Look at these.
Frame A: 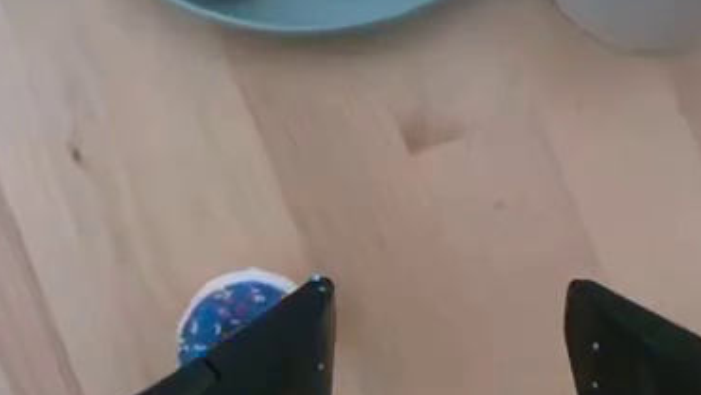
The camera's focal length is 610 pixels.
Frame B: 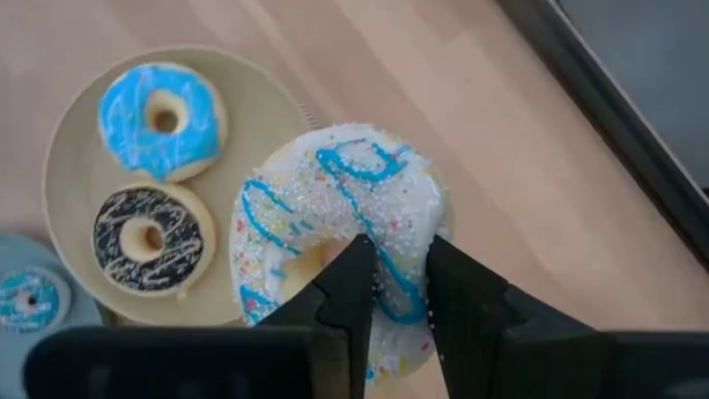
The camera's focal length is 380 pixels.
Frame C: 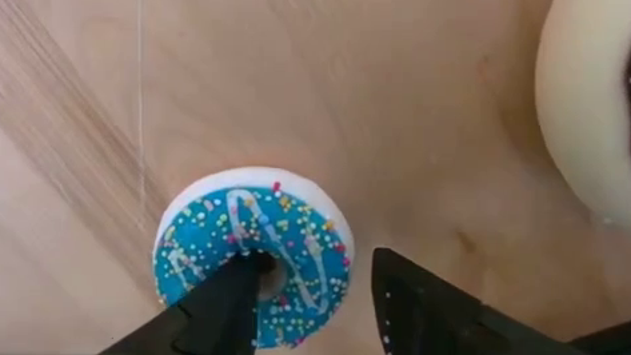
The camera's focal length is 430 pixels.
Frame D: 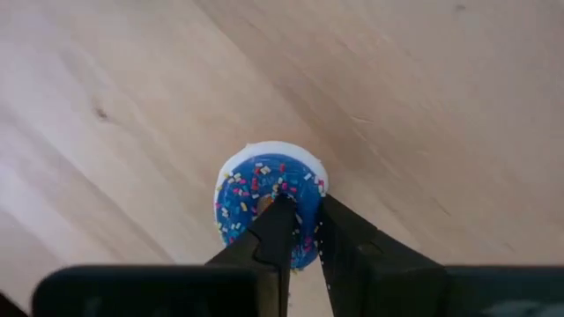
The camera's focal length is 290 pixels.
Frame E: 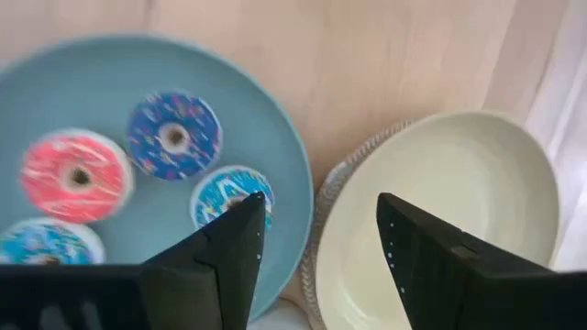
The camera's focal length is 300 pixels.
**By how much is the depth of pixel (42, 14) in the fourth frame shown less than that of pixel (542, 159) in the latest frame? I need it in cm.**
9.3

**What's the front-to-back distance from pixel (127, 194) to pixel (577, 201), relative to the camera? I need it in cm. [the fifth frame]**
12.1

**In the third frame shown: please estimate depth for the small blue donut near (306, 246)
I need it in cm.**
9.3

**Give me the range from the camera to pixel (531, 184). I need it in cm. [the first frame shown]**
21.2

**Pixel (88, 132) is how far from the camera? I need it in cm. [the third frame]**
10.0

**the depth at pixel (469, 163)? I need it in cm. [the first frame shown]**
21.5

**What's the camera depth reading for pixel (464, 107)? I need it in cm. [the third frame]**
10.1

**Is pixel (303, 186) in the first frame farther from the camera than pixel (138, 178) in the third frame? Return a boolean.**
true

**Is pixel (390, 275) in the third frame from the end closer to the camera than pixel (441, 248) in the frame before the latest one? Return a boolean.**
true

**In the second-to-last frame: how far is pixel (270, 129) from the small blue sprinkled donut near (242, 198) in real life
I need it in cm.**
3.5

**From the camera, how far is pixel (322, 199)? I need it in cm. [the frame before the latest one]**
9.7

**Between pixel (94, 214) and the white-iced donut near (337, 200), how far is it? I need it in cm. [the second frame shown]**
25.4

